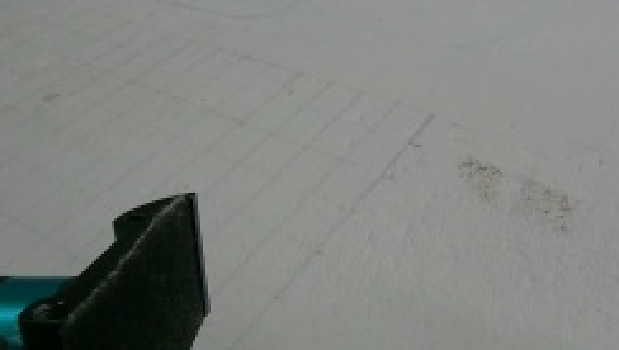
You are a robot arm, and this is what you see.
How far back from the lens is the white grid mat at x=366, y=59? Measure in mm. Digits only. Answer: 298
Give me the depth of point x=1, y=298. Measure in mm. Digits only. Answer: 78
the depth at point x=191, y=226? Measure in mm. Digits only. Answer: 100
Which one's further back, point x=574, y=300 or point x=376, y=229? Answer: point x=376, y=229
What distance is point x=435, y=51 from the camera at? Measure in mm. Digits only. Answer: 297
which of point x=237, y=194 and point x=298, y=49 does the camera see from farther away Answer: point x=298, y=49
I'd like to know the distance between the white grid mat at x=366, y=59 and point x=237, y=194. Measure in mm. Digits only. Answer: 114
